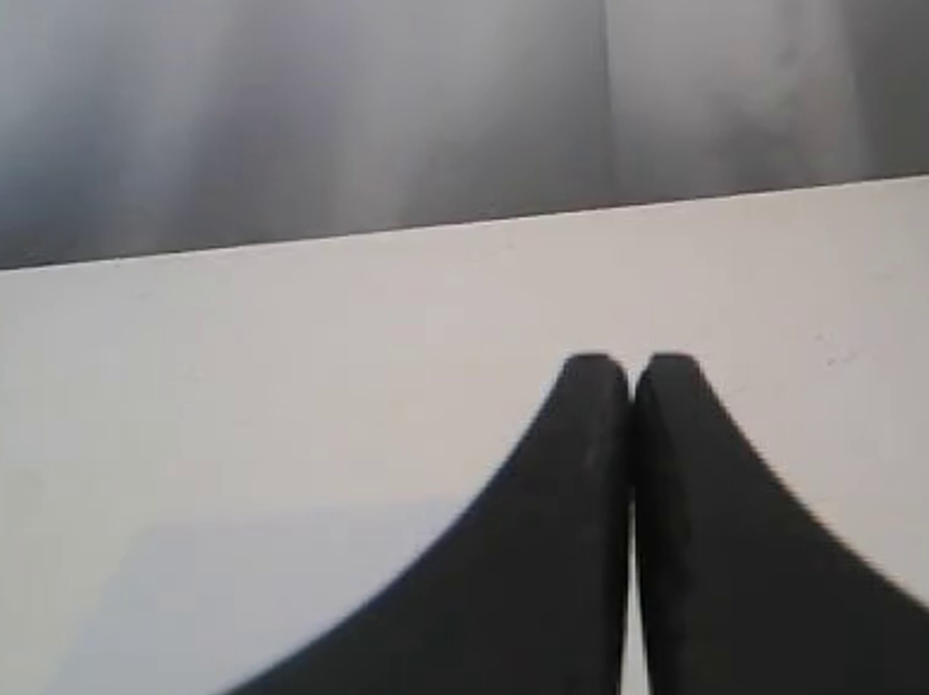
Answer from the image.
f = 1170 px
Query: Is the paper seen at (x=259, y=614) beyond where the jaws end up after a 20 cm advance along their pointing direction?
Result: yep
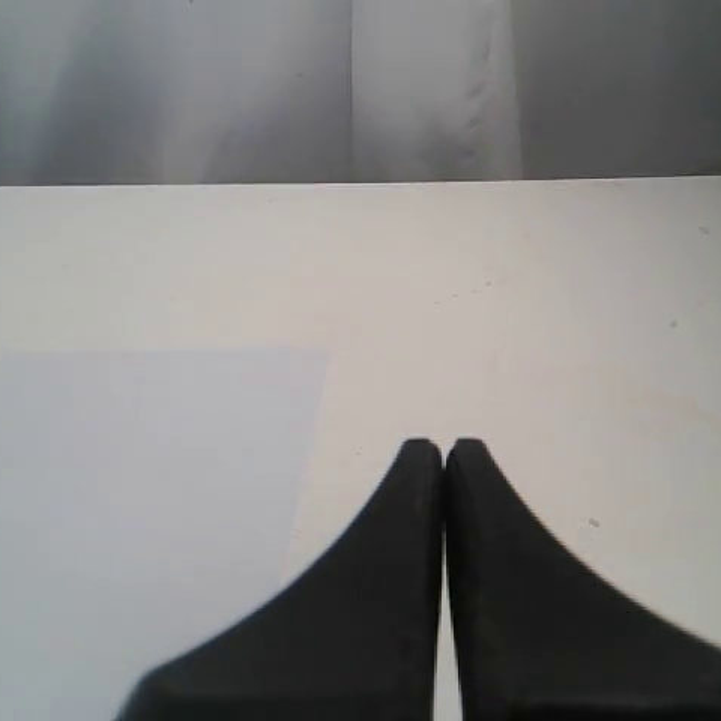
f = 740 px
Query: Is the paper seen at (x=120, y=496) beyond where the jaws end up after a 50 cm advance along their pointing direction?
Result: nope
